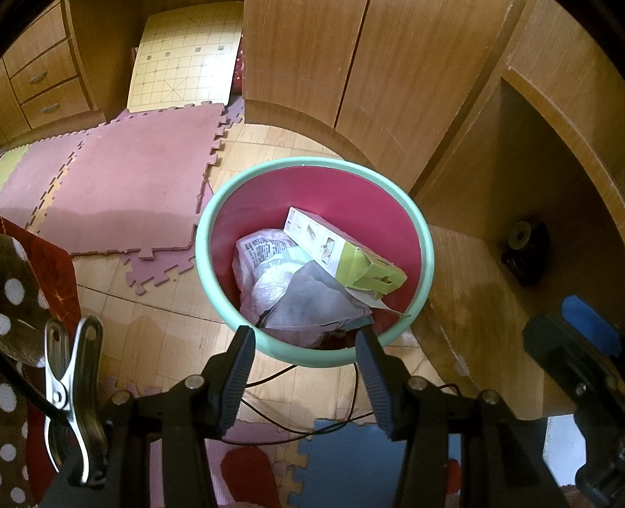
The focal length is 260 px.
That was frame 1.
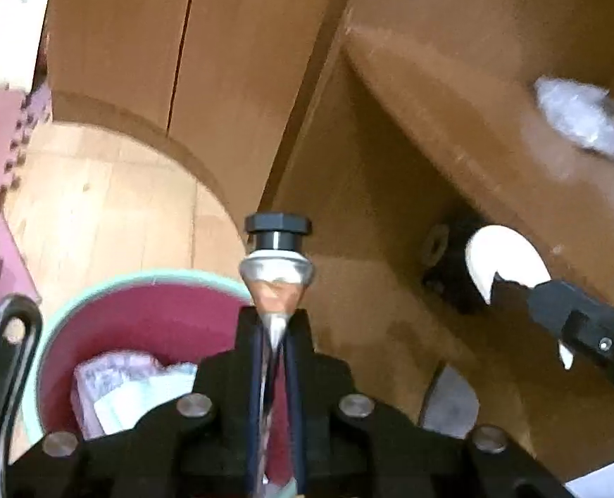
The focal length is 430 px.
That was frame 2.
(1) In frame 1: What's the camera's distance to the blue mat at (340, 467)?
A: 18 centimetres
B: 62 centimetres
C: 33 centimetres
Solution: C
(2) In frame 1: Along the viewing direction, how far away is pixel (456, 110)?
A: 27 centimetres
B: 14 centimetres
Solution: A
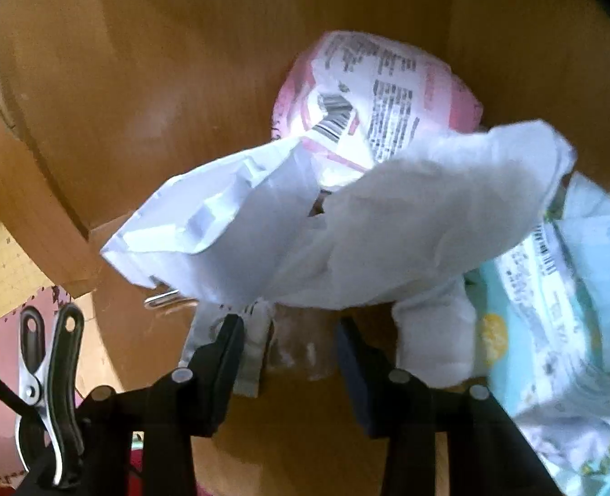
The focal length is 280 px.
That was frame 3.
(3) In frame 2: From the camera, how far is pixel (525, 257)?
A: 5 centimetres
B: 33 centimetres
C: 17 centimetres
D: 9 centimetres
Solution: C
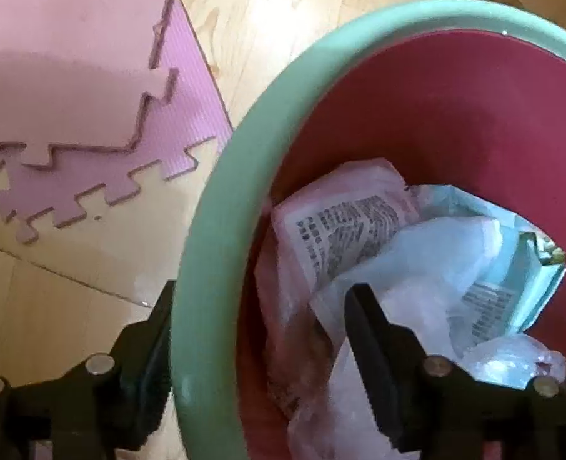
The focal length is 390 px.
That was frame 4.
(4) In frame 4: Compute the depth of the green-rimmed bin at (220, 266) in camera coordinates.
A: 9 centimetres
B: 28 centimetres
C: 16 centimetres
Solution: A
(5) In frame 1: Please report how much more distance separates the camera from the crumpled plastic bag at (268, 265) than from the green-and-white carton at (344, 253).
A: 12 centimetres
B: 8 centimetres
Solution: B
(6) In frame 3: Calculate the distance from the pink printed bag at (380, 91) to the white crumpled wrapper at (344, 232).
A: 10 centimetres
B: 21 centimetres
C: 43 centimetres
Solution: A
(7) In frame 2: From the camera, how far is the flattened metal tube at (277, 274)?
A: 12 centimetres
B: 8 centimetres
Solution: A
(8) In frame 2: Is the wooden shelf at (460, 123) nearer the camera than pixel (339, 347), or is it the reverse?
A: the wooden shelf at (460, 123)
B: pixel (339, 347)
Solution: A
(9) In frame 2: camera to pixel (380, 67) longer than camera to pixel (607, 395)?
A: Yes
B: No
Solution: B
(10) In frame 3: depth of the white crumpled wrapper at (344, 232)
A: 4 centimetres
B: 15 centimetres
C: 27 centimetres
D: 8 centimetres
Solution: D
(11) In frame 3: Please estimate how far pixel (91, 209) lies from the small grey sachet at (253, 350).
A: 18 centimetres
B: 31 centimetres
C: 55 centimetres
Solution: A
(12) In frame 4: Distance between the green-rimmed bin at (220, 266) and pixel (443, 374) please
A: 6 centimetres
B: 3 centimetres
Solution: A
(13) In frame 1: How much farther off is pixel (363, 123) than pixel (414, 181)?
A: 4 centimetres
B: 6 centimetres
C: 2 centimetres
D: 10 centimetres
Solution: D
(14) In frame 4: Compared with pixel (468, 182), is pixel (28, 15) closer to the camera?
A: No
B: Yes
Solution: A
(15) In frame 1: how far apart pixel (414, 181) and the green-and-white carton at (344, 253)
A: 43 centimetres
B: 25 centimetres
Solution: B
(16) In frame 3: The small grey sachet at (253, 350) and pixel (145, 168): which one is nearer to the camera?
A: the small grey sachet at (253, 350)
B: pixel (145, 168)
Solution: A
